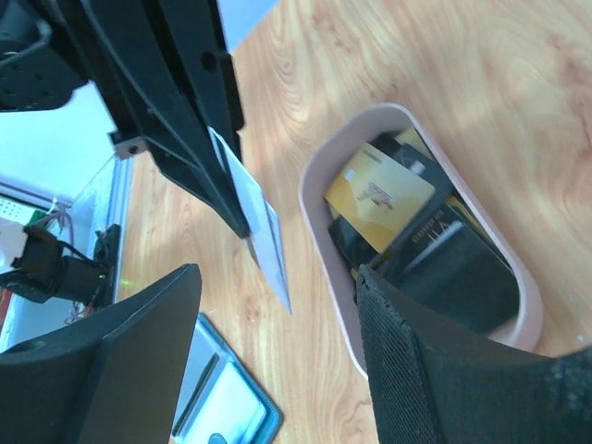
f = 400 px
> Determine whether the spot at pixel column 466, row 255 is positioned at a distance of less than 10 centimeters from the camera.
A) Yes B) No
B
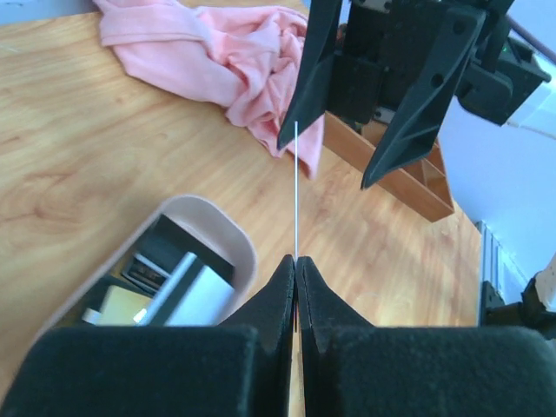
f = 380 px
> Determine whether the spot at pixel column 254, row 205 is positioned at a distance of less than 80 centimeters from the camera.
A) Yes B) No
A
